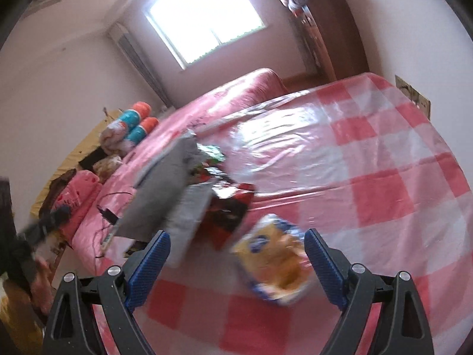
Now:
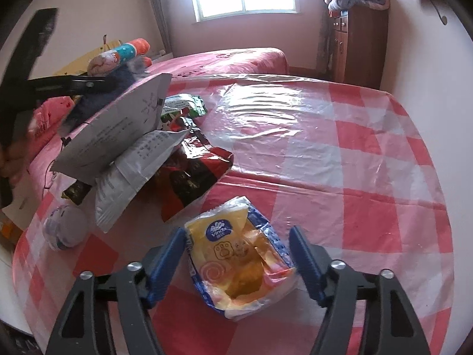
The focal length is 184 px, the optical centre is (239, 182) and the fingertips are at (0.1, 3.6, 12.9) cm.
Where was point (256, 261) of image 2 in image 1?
[291, 256]
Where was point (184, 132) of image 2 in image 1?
[214, 179]
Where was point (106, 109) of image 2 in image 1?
[147, 179]
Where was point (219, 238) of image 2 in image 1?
[261, 249]
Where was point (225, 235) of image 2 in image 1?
[264, 245]
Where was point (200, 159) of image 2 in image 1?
[233, 196]
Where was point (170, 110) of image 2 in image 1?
[195, 164]
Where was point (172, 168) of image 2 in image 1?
[213, 209]
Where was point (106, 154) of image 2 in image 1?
[153, 213]
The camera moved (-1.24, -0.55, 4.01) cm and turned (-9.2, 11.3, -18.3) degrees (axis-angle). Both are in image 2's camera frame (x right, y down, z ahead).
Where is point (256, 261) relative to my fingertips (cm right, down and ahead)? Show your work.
Same point in image 1: (291, 256)
Lens distortion: too large to triangulate
Depth: about 10.2 cm
Right of the camera: about 1.0 cm
Down from the camera: about 4.7 cm
From the fingertips = (right, down, depth) - fingertips = (1.0, 4.7, 10.2) - (0.1, 3.6, 12.9) = (0.9, 1.1, -2.7) cm
Between the fingers? maybe
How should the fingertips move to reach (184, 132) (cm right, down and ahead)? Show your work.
Same point in image 1: (214, 179)
Lens distortion: small
Without the rotation = (214, 179) rotated by (9.2, -11.3, 18.3) degrees = (182, 134)
Shift in x = 182 - 184 = -2 px, too small to triangulate
Depth: about 12.9 cm
Right of the camera: about -4.1 cm
Down from the camera: about -3.7 cm
From the fingertips = (right, down, depth) - fingertips = (-4.1, -3.7, 12.9) - (0.1, 3.6, 12.9) = (-4.2, -7.3, 0.0) cm
Between the fingers? no
